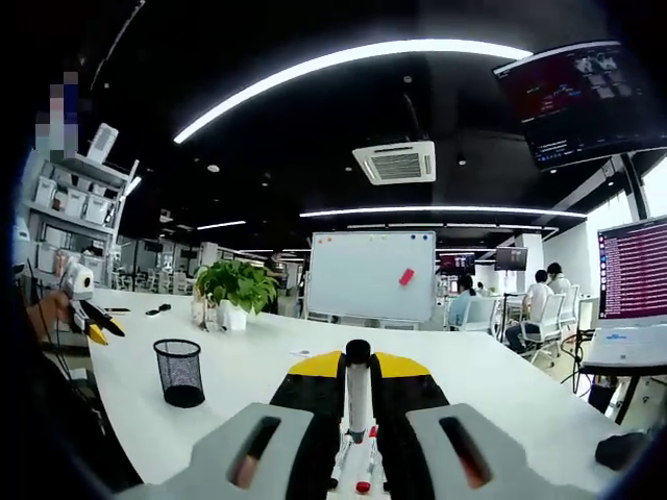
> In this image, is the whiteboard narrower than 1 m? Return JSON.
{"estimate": true}
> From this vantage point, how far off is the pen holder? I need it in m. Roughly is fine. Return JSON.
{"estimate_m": 0.22}
